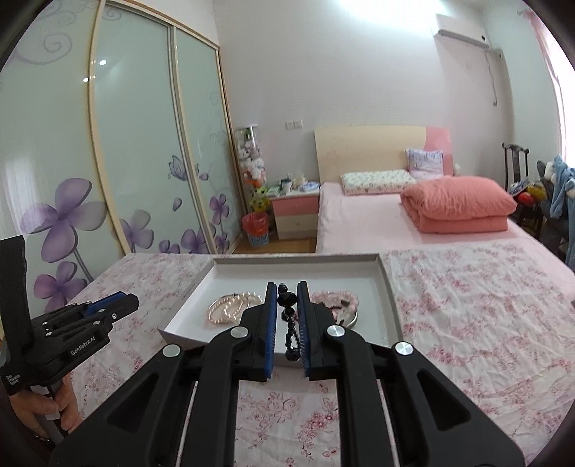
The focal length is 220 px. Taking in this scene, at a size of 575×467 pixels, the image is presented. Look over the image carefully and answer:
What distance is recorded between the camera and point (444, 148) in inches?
69.55

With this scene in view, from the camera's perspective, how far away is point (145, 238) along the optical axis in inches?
43.25

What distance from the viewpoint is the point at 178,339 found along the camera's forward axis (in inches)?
9.86

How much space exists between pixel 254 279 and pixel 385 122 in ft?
7.135

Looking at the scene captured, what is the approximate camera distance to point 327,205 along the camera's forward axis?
164.0cm

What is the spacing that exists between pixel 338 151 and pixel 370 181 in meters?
0.506

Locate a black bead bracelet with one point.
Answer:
(290, 322)

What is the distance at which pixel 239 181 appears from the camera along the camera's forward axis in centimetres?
241.3

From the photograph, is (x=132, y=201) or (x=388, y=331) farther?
(x=132, y=201)

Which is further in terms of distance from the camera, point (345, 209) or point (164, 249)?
point (345, 209)

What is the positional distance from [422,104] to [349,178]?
4.007 ft

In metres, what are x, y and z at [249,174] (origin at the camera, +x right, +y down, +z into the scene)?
(-0.381, -0.588, 2.152)

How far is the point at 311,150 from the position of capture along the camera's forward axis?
2.150 metres

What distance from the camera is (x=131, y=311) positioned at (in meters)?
0.171

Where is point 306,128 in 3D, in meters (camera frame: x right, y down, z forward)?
(0.189, -1.058, 2.066)

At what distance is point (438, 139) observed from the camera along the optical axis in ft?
5.761

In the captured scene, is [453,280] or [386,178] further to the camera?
[386,178]

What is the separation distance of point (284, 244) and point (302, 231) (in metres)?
0.216
